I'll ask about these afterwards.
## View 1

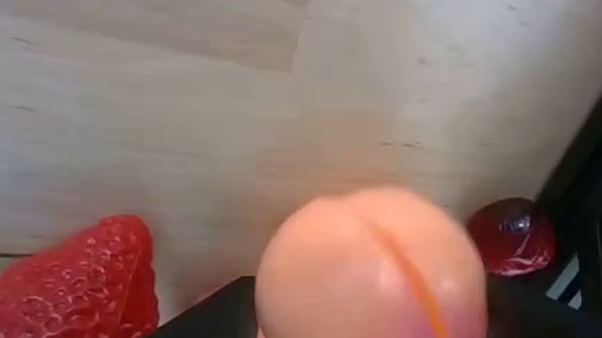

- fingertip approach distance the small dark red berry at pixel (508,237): 1.5 cm.
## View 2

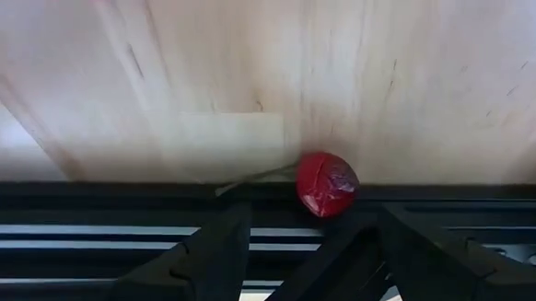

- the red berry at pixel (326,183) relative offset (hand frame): 0.1 cm to the right, 1.3 cm up and 0.2 cm back.
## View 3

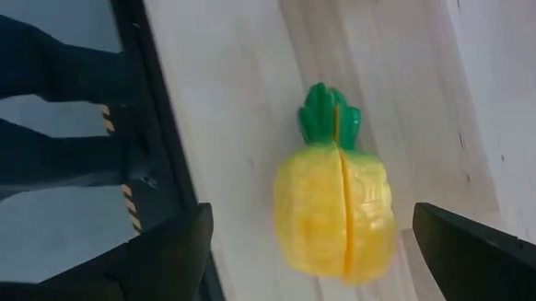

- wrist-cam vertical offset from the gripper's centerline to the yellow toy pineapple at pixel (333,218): 0.3 cm down.
